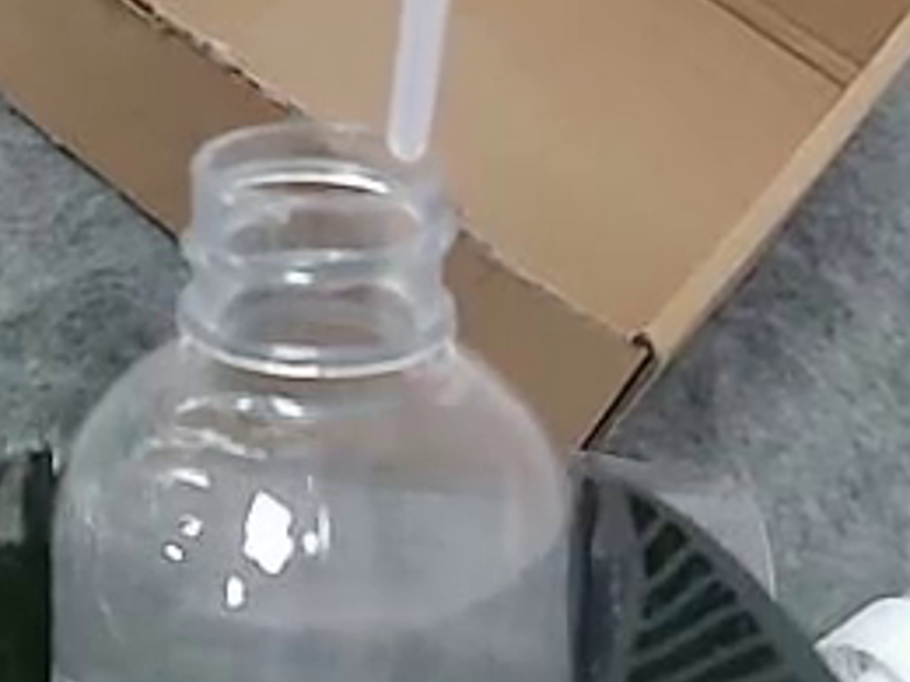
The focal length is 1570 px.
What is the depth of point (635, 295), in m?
0.32
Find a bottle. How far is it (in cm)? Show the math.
Location: (309, 512)
Opposite edges: (53, 577), (568, 571)
Size in the image = √((568 - 53)² + (577 - 571)²) = 515 px
True size ≈ 4.0 cm
Depth = focal length · true size / size in the image = 1570 · 4.0 / 515 = 12.2 cm
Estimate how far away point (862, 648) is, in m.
0.26
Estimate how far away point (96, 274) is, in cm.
29.4
